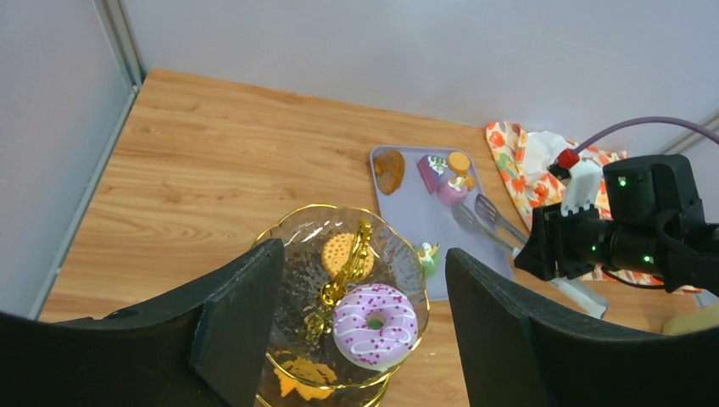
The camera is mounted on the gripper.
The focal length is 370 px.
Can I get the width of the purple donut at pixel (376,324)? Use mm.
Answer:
65 millimetres.
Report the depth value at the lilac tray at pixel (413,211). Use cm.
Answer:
66 centimetres.
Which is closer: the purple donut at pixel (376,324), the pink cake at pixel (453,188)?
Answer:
The purple donut.
